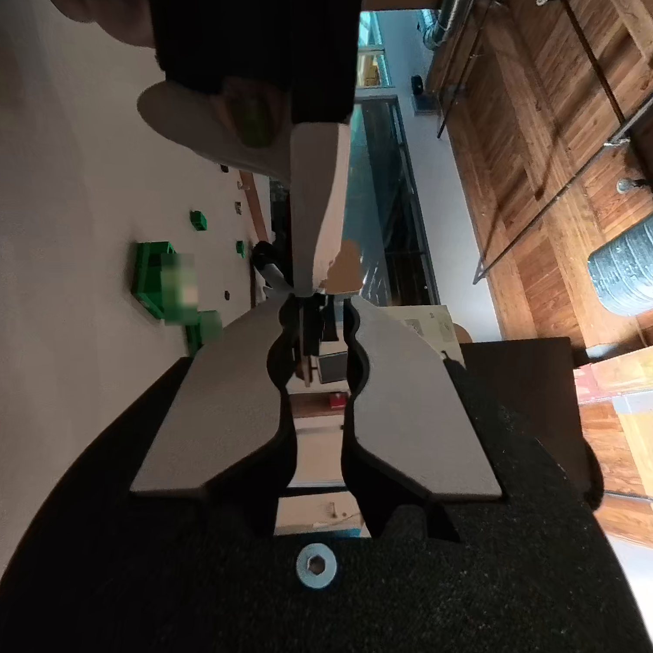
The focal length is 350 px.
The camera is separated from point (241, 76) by 8.6 centimeters.
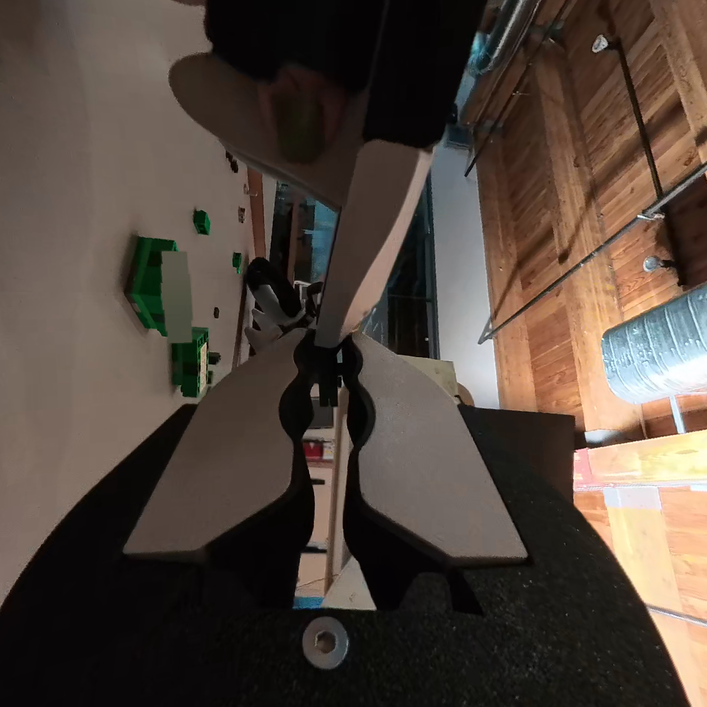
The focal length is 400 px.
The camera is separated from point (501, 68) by 485.4 centimeters.
